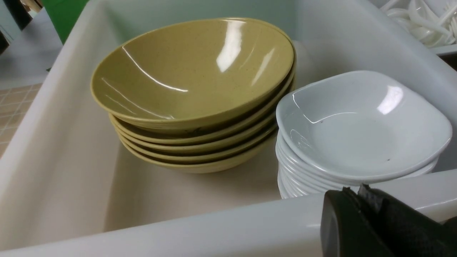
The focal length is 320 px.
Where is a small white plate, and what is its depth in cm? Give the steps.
Pixel: (364, 129)
Opposite edges: (292, 149), (432, 106)
Apparent span = √((432 - 292)² + (149 - 106)²) = 146 px
True span ≈ 12.5 cm
Distance from the camera = focal length × true span / apparent span = 320 × 12.5 / 146 = 27.4 cm
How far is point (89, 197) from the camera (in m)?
0.372
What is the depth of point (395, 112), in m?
0.295
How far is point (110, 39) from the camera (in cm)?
56.7
